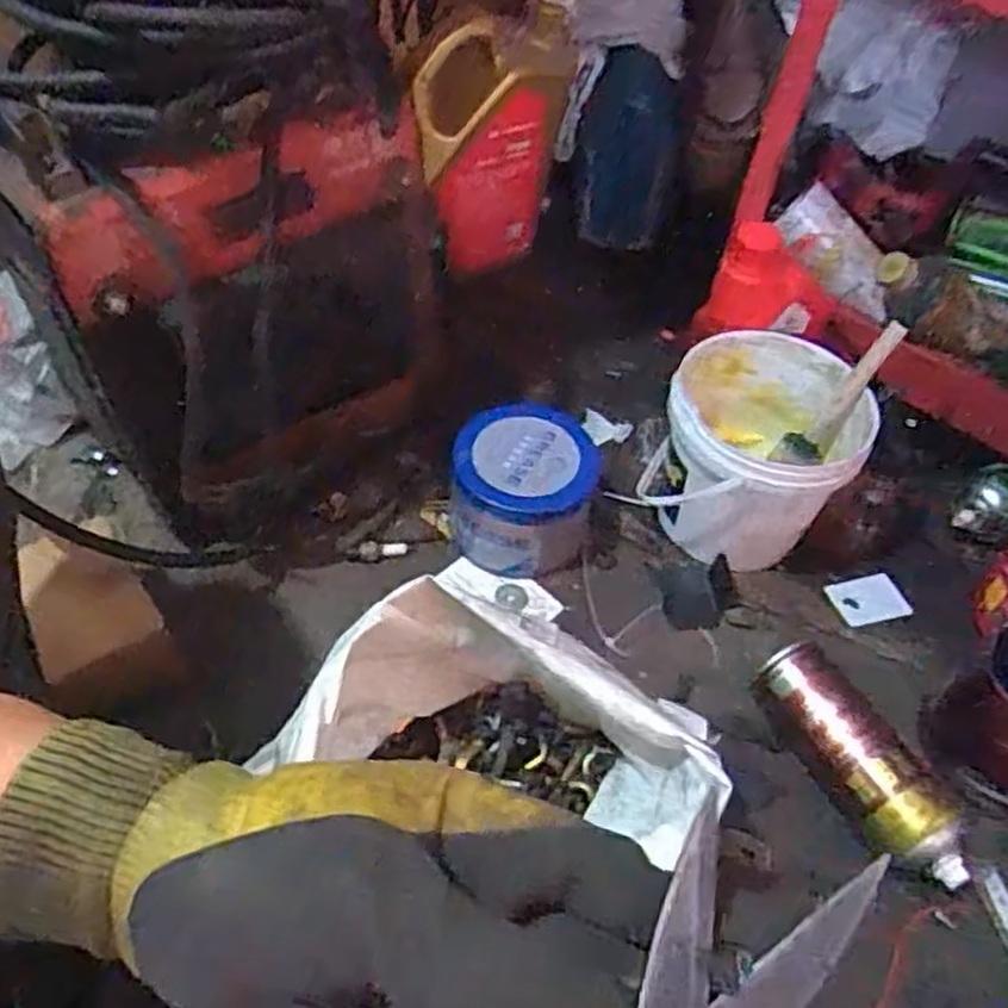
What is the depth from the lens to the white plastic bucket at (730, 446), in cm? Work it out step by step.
Opposite edges: (785, 333), (709, 564)
Real size across the view ≈ 21.6 cm
Size in the image = sqrt((785 - 709)^2 + (564 - 333)^2) = 243 px
Focal length ≈ 880 px
Distance from the camera = focal length * real size / size in the image = 880 * 21.6 / 243 = 78.2 cm
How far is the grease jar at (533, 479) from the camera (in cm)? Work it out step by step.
Opposite edges: (525, 402), (525, 578)
Real size across the view ≈ 15.8 cm
Size in the image = 578 - 402 = 176 px
Distance from the camera = focal length * real size / size in the image = 880 * 15.8 / 176 = 79.0 cm
